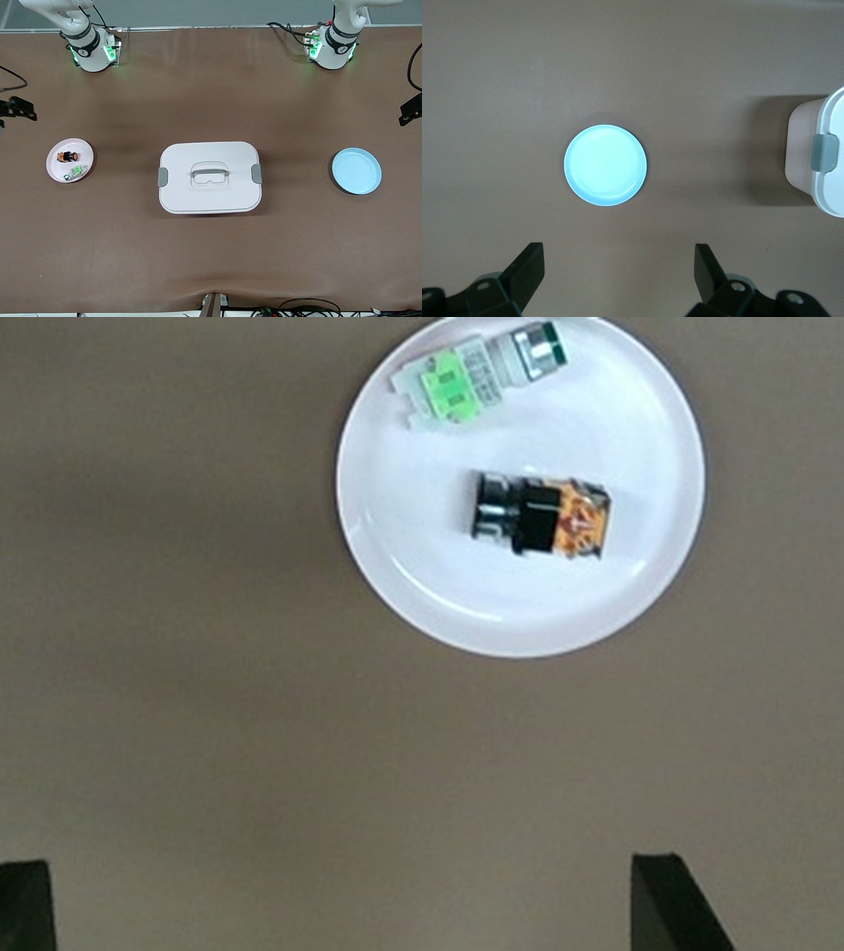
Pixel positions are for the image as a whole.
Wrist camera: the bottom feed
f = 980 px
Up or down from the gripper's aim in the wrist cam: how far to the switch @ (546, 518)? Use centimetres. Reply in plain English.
The switch @ (546, 518) is 2.2 cm up.

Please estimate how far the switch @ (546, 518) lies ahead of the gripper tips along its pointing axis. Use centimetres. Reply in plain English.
It's 32.9 cm.

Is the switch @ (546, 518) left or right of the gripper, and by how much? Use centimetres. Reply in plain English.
It's 8.3 cm to the right.

